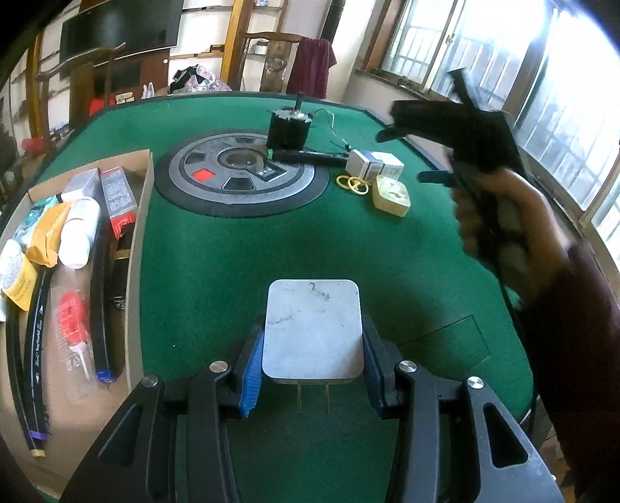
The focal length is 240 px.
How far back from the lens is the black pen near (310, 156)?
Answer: around 290 millimeters
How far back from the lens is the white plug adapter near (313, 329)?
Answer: around 101 millimeters
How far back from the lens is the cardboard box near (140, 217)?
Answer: around 152 millimeters
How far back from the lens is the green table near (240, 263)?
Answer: around 180 millimeters
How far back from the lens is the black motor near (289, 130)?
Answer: around 272 millimeters
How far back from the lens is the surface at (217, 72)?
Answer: around 1302 millimeters
